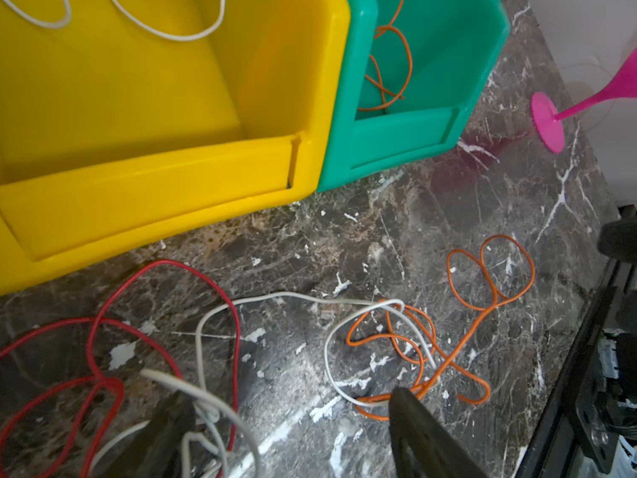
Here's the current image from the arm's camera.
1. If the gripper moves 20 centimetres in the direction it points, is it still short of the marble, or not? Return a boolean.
false
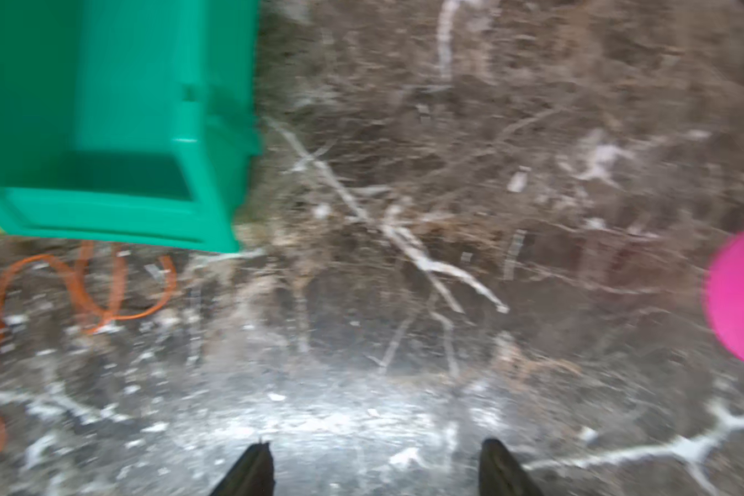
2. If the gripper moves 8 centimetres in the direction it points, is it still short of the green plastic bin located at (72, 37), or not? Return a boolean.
true
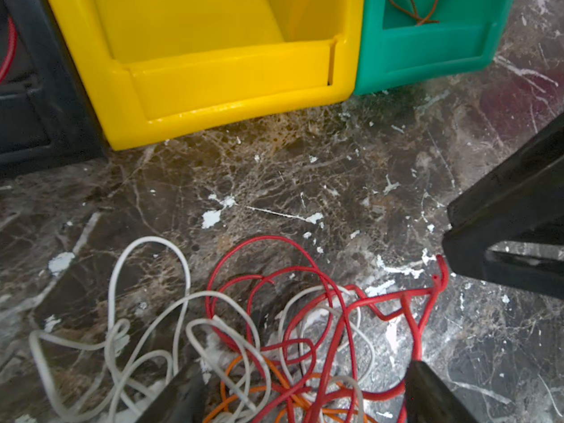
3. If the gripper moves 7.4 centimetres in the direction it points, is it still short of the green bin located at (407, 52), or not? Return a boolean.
true
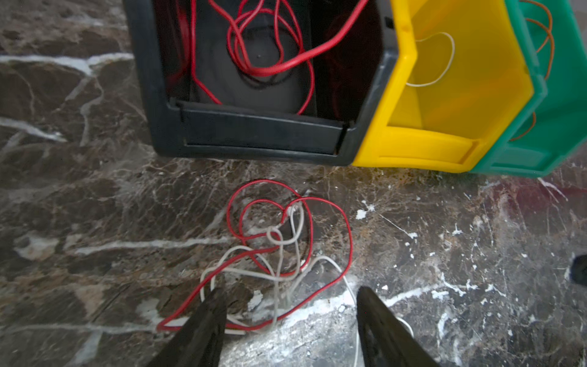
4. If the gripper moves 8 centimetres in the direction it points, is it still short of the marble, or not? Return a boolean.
false
